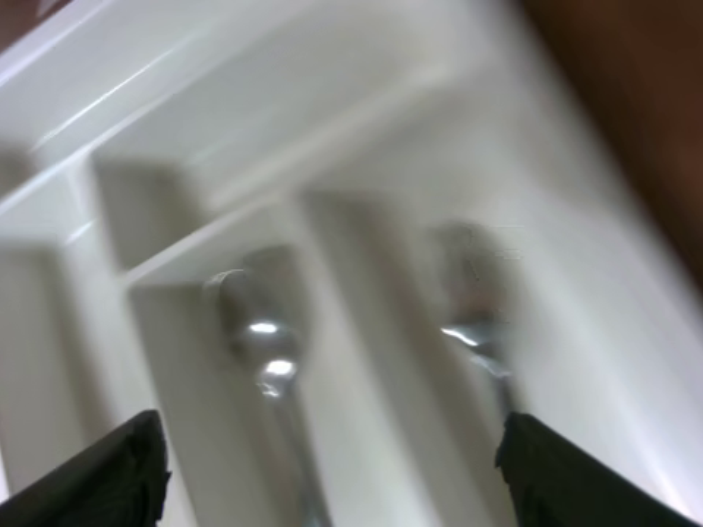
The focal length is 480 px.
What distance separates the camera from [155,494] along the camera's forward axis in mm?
89

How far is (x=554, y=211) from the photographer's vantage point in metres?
0.205

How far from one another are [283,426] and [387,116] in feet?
0.552

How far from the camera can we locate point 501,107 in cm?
21.1

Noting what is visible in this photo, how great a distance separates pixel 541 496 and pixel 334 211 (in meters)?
0.176

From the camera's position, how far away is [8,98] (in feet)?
0.988

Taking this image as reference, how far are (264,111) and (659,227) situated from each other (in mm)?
216

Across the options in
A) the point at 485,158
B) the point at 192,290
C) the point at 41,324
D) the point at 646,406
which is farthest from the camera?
the point at 41,324

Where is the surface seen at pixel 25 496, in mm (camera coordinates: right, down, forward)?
(-42, 30, 59)

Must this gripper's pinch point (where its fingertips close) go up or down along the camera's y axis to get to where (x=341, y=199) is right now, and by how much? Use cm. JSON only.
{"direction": "up", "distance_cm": 6.7}

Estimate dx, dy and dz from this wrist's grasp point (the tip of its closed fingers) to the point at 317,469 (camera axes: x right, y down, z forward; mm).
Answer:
(-14, 73, 152)

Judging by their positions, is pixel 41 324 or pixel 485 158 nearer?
pixel 485 158

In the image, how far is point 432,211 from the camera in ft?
0.821

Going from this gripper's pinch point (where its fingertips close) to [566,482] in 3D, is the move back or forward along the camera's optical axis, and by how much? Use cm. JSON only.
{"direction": "back", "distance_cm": 2.4}

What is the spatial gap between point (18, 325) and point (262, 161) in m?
0.178

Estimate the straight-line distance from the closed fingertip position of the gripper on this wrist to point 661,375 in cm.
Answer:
14.8

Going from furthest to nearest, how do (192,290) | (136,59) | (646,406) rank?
(136,59) → (192,290) → (646,406)

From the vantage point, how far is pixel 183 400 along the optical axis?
235 millimetres

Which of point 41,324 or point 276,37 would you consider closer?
point 276,37

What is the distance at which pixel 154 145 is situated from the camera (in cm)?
27.9

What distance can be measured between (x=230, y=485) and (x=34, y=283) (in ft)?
0.614

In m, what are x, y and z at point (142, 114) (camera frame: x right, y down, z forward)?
(-0.118, -0.084, 0.262)

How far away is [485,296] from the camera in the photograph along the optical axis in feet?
0.777

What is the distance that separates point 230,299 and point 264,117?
111 millimetres

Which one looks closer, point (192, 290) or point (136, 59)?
point (192, 290)

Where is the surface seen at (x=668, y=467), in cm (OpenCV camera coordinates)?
(13.8, 8.9, 21.1)

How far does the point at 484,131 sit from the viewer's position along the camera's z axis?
23.1 cm
